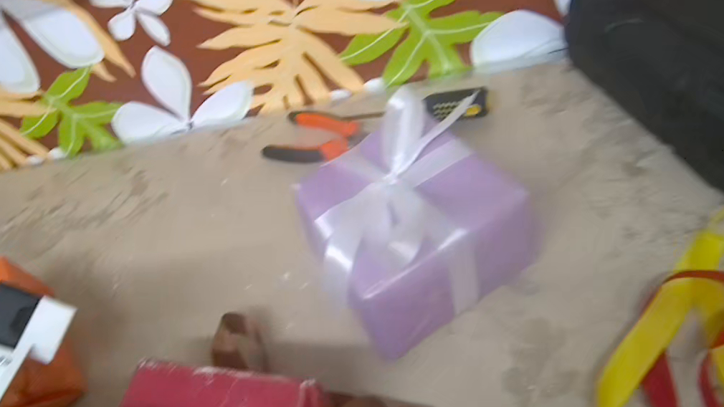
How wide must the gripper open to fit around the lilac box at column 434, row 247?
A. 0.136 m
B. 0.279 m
A
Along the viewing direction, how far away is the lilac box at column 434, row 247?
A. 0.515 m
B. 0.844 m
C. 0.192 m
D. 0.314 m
D
